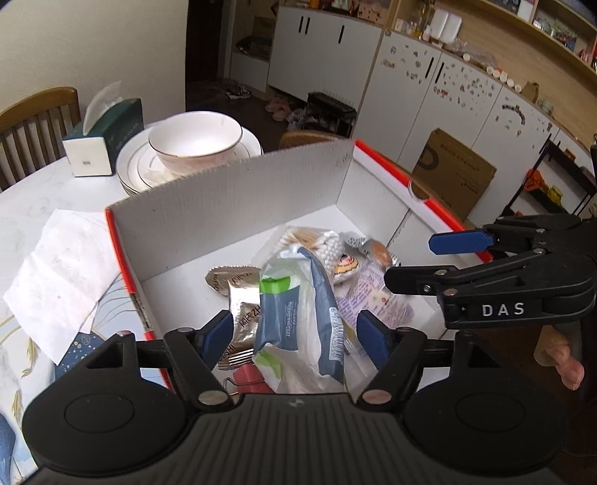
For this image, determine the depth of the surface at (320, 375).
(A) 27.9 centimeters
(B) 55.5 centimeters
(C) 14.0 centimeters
(C) 14.0 centimeters
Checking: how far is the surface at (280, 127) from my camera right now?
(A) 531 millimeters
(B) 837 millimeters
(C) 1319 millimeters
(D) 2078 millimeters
(D) 2078 millimeters
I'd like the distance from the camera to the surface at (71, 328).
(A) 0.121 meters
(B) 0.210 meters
(B) 0.210 meters
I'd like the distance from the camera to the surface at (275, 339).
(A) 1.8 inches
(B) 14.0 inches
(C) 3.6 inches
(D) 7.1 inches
(D) 7.1 inches
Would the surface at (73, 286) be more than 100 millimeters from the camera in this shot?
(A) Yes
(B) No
(A) Yes
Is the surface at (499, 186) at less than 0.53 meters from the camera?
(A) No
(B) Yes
(A) No
